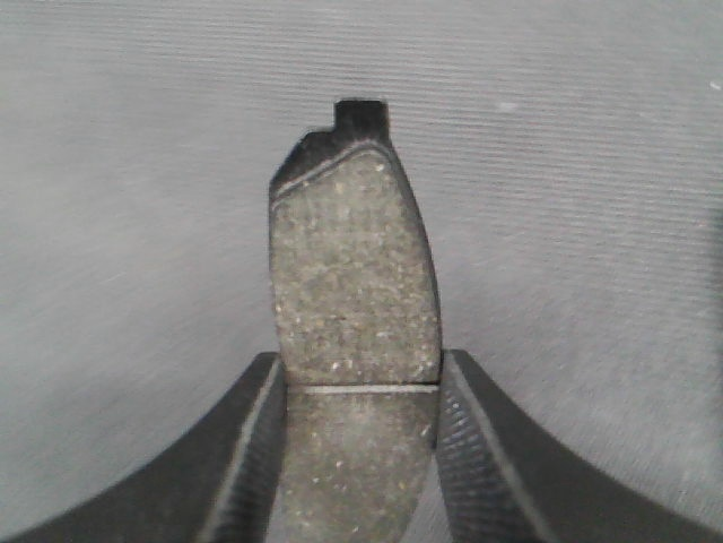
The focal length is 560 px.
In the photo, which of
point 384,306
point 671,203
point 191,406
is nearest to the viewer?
point 384,306

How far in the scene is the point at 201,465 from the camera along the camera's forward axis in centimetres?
7.9

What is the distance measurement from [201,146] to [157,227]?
36mm

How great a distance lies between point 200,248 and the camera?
0.705 ft

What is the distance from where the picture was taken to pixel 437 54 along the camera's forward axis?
204mm

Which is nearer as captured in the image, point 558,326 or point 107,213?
point 558,326

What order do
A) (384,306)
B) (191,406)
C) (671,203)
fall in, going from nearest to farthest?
(384,306) < (671,203) < (191,406)

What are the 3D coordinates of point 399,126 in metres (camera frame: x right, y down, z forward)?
(0.014, -0.046, 0.204)

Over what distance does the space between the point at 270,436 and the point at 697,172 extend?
0.526 feet

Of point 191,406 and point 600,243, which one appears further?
point 191,406

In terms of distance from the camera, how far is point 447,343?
0.627 ft

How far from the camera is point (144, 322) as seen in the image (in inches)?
8.52

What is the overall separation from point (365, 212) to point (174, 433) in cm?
14.4

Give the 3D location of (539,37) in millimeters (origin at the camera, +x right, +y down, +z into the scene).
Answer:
(62, -76, 198)

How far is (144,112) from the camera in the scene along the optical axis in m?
0.23

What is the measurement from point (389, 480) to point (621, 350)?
0.10 meters

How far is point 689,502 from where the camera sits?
17.4cm

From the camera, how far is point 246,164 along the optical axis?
215mm

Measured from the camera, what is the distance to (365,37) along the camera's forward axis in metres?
0.21

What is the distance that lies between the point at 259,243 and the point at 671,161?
0.14m

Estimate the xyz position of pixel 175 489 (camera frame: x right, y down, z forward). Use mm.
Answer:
(-24, 30, 73)

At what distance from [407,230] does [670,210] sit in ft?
0.38

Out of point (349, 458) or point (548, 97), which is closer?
point (349, 458)
